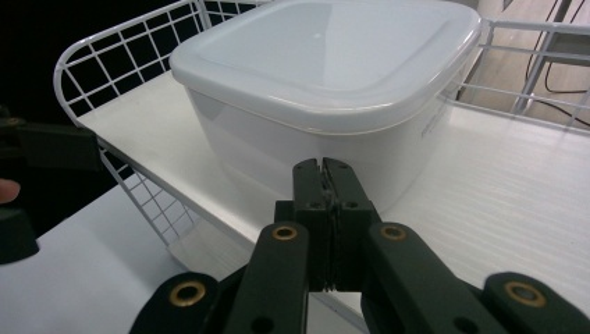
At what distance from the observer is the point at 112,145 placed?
21.3cm

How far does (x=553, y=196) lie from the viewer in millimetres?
139

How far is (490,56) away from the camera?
1.820m

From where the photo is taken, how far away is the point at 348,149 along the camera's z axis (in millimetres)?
101

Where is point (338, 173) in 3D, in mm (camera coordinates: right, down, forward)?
(14, 2, 95)

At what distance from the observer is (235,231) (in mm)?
144

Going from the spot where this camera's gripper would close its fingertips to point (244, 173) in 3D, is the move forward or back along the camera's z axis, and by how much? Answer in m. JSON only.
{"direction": "forward", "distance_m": 0.059}

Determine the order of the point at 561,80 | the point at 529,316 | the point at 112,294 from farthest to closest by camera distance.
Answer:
the point at 561,80 → the point at 112,294 → the point at 529,316

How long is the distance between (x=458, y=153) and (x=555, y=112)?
5.729 feet

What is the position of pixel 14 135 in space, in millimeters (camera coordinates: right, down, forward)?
(-152, -17, 163)

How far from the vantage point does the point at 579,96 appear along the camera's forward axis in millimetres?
1454

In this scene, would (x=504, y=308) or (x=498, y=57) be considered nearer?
(x=504, y=308)

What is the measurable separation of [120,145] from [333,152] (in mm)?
172

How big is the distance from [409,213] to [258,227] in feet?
0.236

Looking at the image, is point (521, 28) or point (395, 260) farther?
point (521, 28)

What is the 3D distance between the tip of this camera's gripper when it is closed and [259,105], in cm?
4.0

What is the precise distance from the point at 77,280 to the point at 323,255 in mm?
419

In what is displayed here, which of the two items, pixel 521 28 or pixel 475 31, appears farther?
pixel 521 28

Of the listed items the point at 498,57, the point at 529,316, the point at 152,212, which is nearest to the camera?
the point at 529,316

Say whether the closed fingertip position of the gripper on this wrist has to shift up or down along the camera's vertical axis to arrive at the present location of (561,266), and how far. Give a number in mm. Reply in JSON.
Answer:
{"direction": "down", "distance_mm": 30}

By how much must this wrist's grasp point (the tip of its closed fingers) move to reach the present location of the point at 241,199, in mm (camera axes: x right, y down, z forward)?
(-36, 8, 45)

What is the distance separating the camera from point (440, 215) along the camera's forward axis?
0.139 metres

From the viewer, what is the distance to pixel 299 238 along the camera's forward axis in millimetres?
68

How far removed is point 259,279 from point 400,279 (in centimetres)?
2.6

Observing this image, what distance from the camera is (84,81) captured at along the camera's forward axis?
35.84 inches

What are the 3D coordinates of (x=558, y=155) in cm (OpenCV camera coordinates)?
(13.7, -0.7, 15.5)
